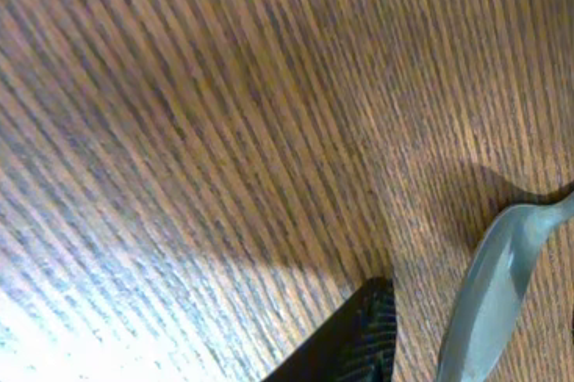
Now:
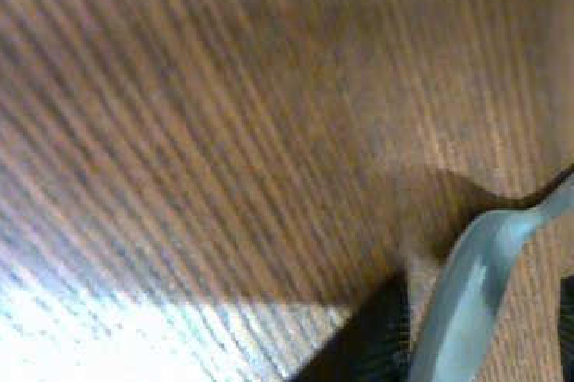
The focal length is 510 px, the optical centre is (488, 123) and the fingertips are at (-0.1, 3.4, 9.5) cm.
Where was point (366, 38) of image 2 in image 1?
[414, 41]
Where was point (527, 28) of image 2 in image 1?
[554, 38]
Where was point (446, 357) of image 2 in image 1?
[477, 336]
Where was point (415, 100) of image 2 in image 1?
[453, 99]
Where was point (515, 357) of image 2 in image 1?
[536, 348]
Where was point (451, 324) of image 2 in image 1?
[480, 308]
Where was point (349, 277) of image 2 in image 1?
[389, 259]
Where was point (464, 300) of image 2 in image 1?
[492, 286]
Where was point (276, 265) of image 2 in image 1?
[327, 243]
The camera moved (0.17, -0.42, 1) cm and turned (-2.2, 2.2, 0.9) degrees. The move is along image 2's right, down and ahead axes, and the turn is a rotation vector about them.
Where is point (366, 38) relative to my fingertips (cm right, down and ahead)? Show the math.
Same point in image 1: (414, 41)
Lens distortion: small
Without the rotation = (414, 41) rotated by (2.2, -2.2, -0.9) degrees = (392, 22)
Disparity in x = 392 - 366 = 26 px
Pixels from centre = 392 - 488 = -96 px
Depth = (focal length * move right - pixels from centre * move ahead) / disparity = (510 * 0.17 - (-96) * 1) / 26 = (86.7 - (-96)) / 26 = 182.7 / 26 = 7.0 cm
Right of the camera = (x - centre x) * depth / focal length = (366 - 488) * 7.0 / 510 = -1.7 cm
Down from the camera = (y - centre y) * depth / focal length = (38 - 123) * 7.0 / 510 = -1.2 cm
Offset = (right, down, depth) - fingertips = (-1.7, -1.2, 7.0) - (-0.1, 3.4, 9.5) = (-1.6, -4.6, -2.5) cm
Is that point where the fingertips would close? no
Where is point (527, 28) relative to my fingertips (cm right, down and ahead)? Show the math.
Same point in image 1: (554, 38)
Lens distortion: small, but the parallax is too slight for a reliable depth
Depth by eye ≈ 9.1 cm
Right of the camera = (x - centre x) * depth / focal length = (527 - 488) * 9.1 / 510 = 0.7 cm
Down from the camera = (y - centre y) * depth / focal length = (28 - 123) * 9.1 / 510 = -1.7 cm
Offset = (right, down, depth) - fingertips = (0.7, -1.7, 9.1) - (-0.1, 3.4, 9.5) = (0.8, -5.1, -0.4) cm
Is that point where the fingertips would close? no
